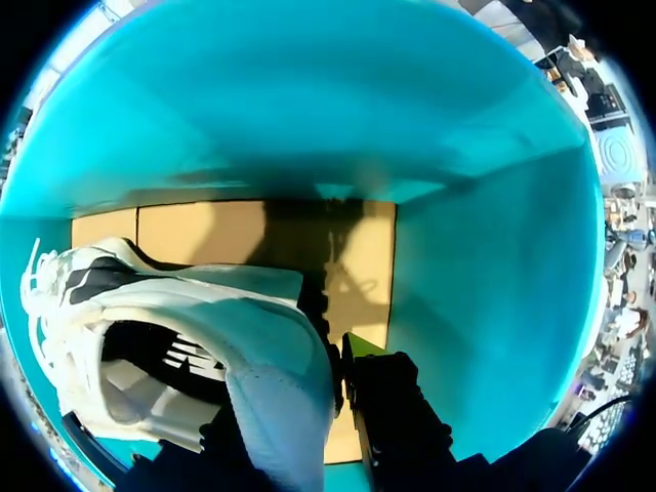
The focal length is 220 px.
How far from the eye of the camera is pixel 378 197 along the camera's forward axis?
136 mm

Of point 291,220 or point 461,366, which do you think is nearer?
point 461,366

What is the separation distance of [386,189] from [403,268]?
0.179 feet

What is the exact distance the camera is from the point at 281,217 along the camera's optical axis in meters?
0.143

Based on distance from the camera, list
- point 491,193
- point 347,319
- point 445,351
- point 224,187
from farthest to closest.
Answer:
1. point 347,319
2. point 224,187
3. point 445,351
4. point 491,193

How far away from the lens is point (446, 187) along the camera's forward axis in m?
0.092

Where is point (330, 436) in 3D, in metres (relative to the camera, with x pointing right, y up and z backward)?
(0.004, -0.182, -0.156)

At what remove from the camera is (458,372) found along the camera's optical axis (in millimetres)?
71

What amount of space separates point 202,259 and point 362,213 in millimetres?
119

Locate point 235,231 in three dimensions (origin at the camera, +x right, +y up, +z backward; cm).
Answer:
(-6.3, 1.4, -14.0)

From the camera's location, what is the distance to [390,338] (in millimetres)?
149

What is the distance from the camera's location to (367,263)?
150 millimetres

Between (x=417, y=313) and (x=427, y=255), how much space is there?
34 millimetres

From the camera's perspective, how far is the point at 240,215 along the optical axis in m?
0.140

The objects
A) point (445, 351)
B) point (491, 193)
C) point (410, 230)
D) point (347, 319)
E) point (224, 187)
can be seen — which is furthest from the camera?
point (347, 319)

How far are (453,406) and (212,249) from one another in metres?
0.172

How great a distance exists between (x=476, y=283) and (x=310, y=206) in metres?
0.111

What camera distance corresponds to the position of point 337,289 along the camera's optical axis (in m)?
0.149

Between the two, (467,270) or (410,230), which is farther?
(410,230)

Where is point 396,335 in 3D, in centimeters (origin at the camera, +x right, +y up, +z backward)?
(4.9, -6.0, -14.0)

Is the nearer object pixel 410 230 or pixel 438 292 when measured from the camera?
pixel 438 292

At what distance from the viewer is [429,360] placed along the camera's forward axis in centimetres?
9.6

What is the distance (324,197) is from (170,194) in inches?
3.98
